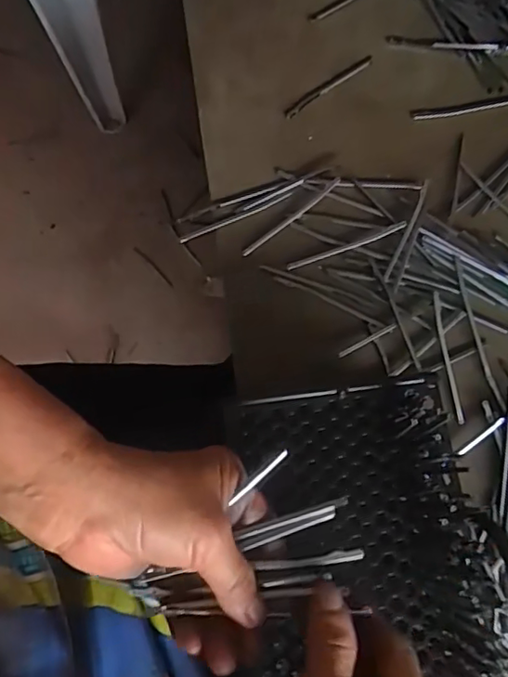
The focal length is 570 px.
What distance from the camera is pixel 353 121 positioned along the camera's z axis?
0.522 metres

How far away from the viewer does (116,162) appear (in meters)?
1.069

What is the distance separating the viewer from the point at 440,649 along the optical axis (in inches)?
12.99

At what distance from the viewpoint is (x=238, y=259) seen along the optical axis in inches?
19.31

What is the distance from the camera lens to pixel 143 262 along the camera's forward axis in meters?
1.045

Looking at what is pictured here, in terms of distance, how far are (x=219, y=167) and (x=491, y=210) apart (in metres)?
0.242

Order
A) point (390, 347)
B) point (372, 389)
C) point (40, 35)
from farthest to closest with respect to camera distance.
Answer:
point (40, 35) > point (390, 347) > point (372, 389)

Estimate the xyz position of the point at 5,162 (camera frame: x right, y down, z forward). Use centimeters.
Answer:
(-45.8, -32.3, 104.7)

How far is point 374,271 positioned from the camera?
19.00 inches

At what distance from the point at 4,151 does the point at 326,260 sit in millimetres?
816

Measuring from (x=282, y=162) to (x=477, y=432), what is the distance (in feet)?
0.924

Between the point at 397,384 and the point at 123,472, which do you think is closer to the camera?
the point at 123,472

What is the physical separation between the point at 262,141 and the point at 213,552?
0.373 m

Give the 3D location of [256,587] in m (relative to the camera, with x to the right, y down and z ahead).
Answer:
(0.001, 0.128, 0.294)

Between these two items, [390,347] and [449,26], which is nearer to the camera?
[390,347]

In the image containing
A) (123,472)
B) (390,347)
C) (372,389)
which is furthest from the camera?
(390,347)

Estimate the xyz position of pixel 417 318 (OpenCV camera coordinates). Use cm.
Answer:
(13.5, -1.6, 47.2)

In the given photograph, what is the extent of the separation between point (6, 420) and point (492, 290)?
393 mm

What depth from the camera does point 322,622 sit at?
10.78 inches

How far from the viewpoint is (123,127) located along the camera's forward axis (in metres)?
1.093

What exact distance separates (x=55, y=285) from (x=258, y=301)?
672mm

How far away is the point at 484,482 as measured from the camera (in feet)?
1.419

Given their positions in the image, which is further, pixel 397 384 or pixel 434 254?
pixel 434 254
